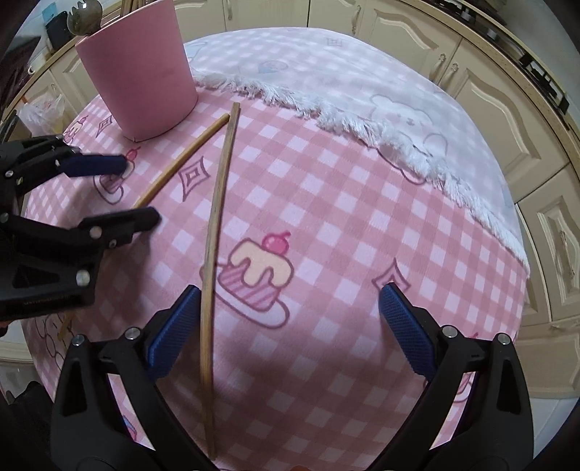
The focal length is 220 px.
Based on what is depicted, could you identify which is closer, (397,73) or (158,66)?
(158,66)

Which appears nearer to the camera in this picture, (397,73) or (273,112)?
(273,112)

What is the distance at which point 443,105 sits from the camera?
18.4cm

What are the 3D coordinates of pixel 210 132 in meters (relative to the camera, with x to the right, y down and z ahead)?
(-0.062, -0.069, 0.152)

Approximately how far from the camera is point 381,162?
0.492 ft

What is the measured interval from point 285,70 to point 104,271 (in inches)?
9.29

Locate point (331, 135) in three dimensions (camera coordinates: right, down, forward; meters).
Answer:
(0.029, -0.066, 0.157)

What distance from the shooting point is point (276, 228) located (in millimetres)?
129

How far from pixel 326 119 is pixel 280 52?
13.4 centimetres

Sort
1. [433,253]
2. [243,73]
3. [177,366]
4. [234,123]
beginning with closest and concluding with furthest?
[177,366] < [433,253] < [234,123] < [243,73]

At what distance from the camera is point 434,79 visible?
462 mm

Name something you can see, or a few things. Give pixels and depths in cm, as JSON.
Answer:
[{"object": "thicker stick", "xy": [218, 203], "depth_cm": 13.1}, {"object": "thin stick", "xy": [181, 159], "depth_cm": 14.2}, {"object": "white fringed cloth", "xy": [381, 120], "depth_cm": 16.1}, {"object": "table", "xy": [326, 188], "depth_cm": 14.0}, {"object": "cup", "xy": [145, 69], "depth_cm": 10.0}]

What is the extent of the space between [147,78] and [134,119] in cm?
3.8

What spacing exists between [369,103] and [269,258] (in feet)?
0.517

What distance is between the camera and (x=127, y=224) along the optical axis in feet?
0.337

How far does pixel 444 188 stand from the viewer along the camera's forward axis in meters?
0.142

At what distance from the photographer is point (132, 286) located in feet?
0.363

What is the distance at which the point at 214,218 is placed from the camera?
127 mm
